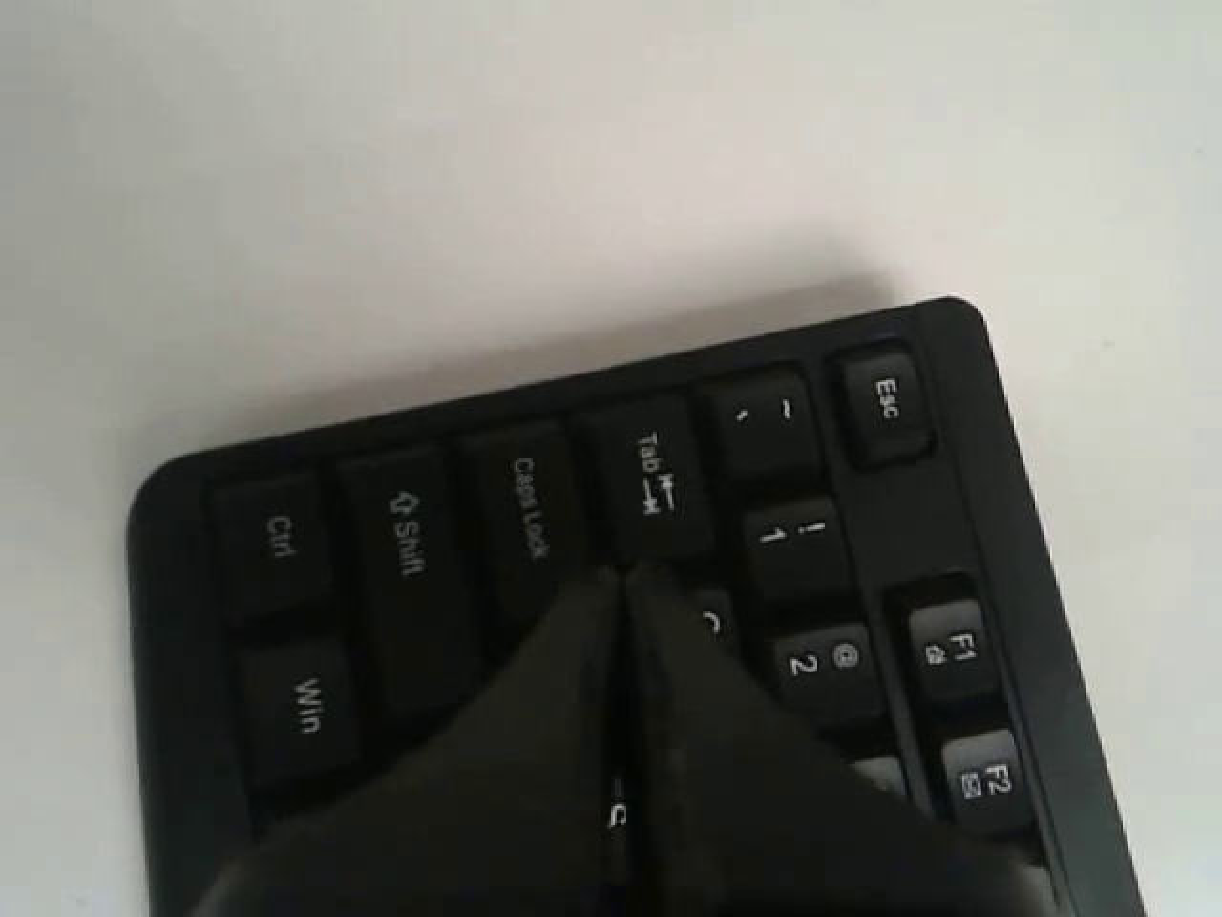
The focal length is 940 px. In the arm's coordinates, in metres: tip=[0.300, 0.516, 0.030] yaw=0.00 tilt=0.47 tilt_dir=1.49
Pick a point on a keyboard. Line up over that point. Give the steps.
Keyboard: pixel (825, 476)
Where the gripper would land: (604, 646)
Gap right in the picture ~ 0.033 m
Gap up in the picture ~ 0.028 m
Picture right, in the arm's axes = (cos(yaw), sin(yaw)) = (cos(0.00), sin(0.00)) = (1.000, 0.000)
Picture up, in the arm's axes = (-sin(yaw), cos(yaw)) = (0.000, 1.000)
Move = gap right * picture right + gap up * picture up = 0.033 * (1.000, 0.000) + 0.028 * (0.000, 1.000) = (0.033, 0.028) m
Goal = tip + move = (0.300, 0.516) + (0.033, 0.028) = (0.333, 0.544) m
Length of the move = sqrt(0.033**2 + 0.028**2) = 0.043 m
Lined up before the move (within 0.02 m)? 0.043 >= 0.02, so no
